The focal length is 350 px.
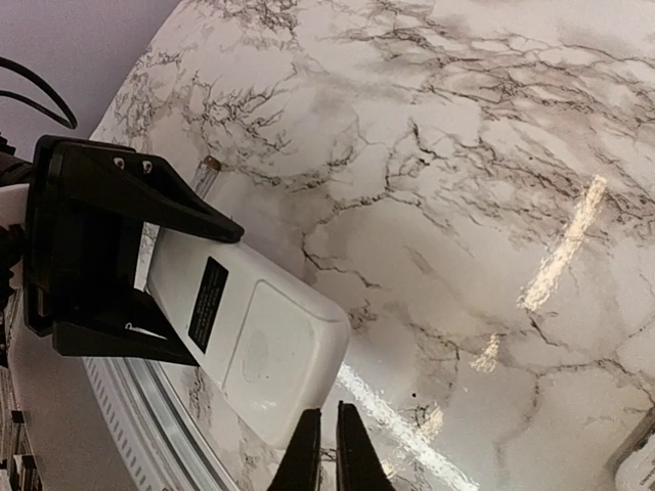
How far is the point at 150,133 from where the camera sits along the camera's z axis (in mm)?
364

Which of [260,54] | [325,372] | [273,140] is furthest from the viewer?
[260,54]

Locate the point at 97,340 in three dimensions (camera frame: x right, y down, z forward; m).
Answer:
(-0.100, 0.044, 0.134)

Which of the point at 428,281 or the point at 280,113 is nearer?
the point at 428,281

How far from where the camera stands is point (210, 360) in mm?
129

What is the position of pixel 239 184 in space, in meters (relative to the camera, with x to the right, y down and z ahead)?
(-0.059, -0.043, 0.255)

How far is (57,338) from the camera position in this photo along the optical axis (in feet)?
0.426

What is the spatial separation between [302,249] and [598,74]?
0.204 metres

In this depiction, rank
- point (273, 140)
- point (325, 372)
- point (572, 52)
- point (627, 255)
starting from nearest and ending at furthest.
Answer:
1. point (325, 372)
2. point (627, 255)
3. point (572, 52)
4. point (273, 140)

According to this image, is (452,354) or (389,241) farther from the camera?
(389,241)

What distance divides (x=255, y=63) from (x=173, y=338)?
246 mm

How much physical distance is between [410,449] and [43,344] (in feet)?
1.909

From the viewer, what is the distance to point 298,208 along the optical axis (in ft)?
0.723

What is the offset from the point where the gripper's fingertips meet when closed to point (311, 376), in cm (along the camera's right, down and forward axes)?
(-0.5, -1.3, 0.2)

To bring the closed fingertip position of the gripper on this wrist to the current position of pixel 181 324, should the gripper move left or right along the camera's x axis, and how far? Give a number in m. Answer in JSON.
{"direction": "left", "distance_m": 0.064}

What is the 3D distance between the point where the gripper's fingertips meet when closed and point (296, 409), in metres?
0.010

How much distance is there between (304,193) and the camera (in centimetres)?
22.1

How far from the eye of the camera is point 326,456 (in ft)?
0.558

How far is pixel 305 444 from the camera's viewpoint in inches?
2.83

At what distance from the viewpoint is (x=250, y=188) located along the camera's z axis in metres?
0.248

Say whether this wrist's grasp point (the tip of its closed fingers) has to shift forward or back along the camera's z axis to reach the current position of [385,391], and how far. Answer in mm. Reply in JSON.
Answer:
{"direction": "forward", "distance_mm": 71}

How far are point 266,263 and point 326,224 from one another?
0.285ft

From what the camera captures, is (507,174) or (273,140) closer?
(507,174)

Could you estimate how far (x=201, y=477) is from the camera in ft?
0.695

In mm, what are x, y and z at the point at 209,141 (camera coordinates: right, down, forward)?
(-97, -89, 292)

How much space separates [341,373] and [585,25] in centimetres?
25.3

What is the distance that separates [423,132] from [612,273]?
12.5 centimetres
